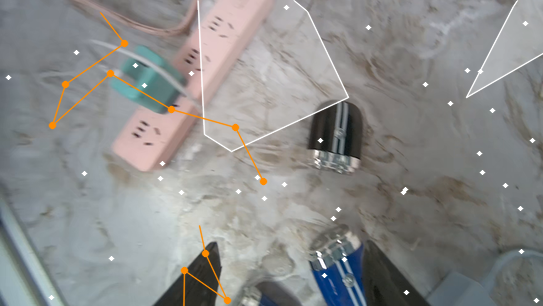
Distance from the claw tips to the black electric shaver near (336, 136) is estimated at thirteen centimetres.
